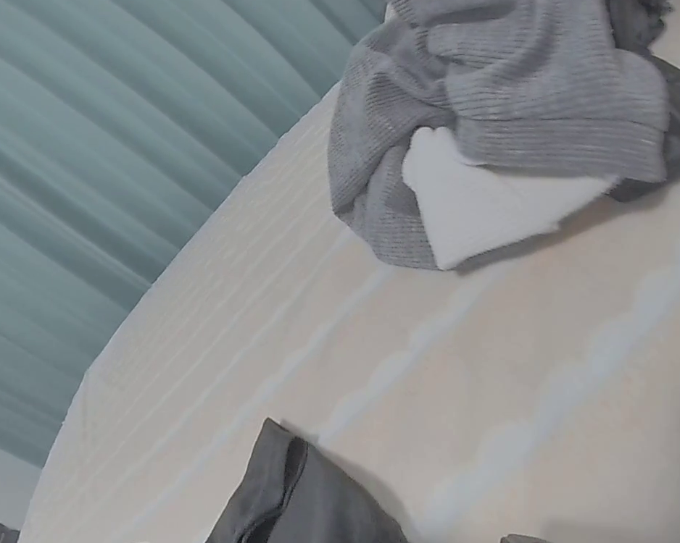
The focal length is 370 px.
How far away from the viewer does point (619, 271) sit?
0.467 ft

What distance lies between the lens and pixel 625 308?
0.13m

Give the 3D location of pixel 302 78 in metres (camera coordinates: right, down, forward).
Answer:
(-0.118, -0.659, 1.244)

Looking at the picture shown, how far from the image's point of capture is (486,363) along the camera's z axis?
15.9 cm

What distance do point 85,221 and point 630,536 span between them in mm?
1608

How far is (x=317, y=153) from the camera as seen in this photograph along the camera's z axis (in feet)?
2.03

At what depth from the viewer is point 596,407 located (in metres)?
0.11

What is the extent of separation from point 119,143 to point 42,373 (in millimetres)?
1201

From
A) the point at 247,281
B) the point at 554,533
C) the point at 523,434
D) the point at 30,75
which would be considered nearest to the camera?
the point at 554,533

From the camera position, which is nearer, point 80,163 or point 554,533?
point 554,533

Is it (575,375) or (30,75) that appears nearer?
(575,375)

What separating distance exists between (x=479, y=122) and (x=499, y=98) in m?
0.01

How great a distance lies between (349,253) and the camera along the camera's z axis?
314 mm

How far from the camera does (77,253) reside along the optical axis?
130.3 cm

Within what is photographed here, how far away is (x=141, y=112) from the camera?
1.16 meters

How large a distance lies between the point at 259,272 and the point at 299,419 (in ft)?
0.82

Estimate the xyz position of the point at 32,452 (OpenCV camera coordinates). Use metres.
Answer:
(-1.890, 1.003, 1.672)

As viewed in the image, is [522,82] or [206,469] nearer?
[522,82]

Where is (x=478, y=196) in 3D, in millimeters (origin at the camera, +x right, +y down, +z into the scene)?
(68, -38, 183)

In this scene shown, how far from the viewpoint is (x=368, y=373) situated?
8.05 inches

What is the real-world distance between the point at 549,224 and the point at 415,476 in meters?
0.13

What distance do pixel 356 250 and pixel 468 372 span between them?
0.544 ft

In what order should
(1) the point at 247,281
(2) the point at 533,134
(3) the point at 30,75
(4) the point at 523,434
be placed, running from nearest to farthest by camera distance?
(4) the point at 523,434 < (2) the point at 533,134 < (1) the point at 247,281 < (3) the point at 30,75
